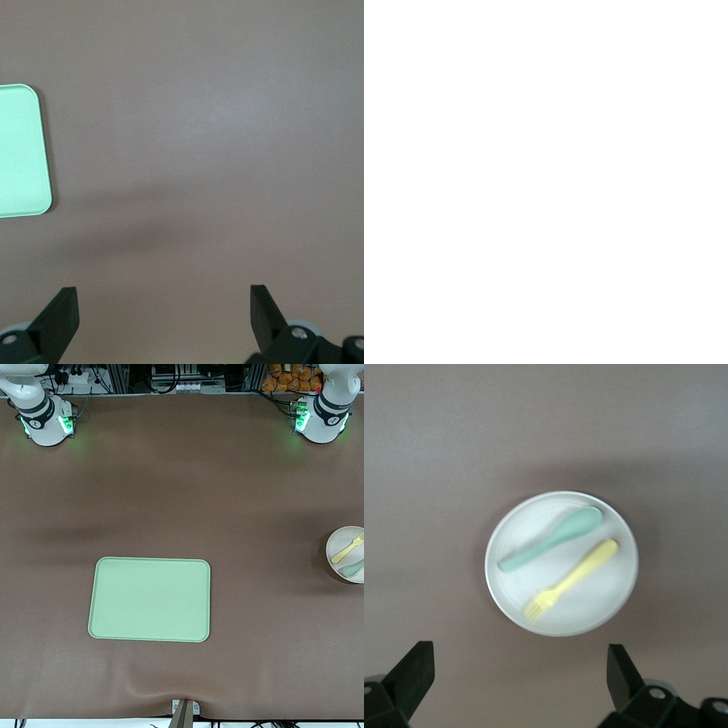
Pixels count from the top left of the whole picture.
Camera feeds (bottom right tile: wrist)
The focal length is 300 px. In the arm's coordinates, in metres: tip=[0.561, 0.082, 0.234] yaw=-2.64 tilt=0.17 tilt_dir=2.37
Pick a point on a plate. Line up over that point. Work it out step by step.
Plate: pixel (587, 607)
Spot straight below the gripper: (523, 553)
Offset right in the picture: about 0.088 m
Offset up in the picture: about -0.085 m
Picture right, in the arm's axes = (cos(yaw), sin(yaw)) = (cos(-2.64), sin(-2.64)) = (-0.877, -0.481)
Picture up, in the arm's axes = (-sin(yaw), cos(yaw)) = (0.481, -0.877)
Move = offset right * picture right + offset up * picture up = 0.088 * (-0.877, -0.481) + (-0.085) * (0.481, -0.877) = (-0.118, 0.032) m
Target = tip + move = (0.561, 0.082) + (-0.118, 0.032) = (0.443, 0.114) m
Distance to move = sqrt((-0.118)^2 + 0.032^2) = 0.122 m
Lined up to begin with (within 0.02 m)? 0.122 >= 0.02, so no
